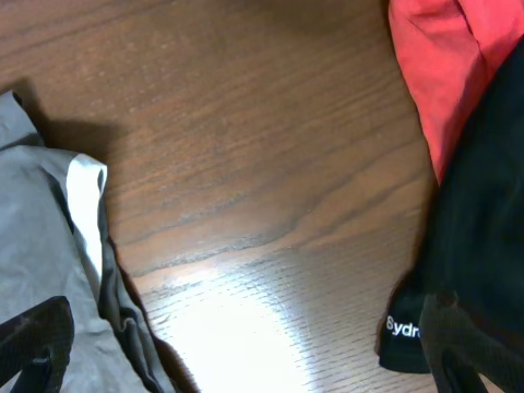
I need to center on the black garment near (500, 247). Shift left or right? Easy: right.
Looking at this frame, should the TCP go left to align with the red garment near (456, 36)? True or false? false
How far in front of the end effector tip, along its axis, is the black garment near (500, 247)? Looks like 13.2cm.
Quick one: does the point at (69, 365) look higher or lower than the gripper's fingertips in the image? In the image, the point at (69, 365) appears lower than the gripper's fingertips.
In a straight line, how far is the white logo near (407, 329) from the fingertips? About 20.6cm.
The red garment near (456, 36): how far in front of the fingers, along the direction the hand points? That'd be 17.8cm.
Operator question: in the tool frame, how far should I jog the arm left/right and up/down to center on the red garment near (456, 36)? It's 13.7cm right and 7.0cm up.
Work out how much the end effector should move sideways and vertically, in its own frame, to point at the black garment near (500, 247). Shift 17.4cm right and 6.0cm down.
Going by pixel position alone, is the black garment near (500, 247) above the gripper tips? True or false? True.
